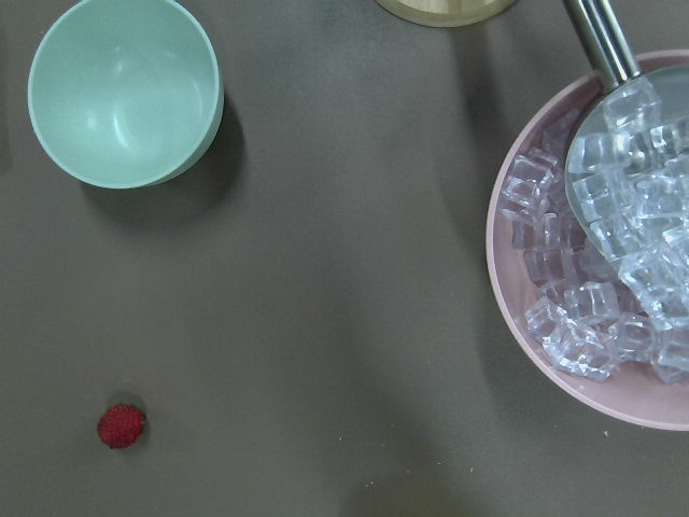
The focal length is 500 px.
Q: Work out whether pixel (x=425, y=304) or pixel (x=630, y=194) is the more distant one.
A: pixel (x=425, y=304)
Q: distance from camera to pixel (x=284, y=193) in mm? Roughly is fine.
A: 376
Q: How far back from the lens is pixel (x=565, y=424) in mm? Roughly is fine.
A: 354
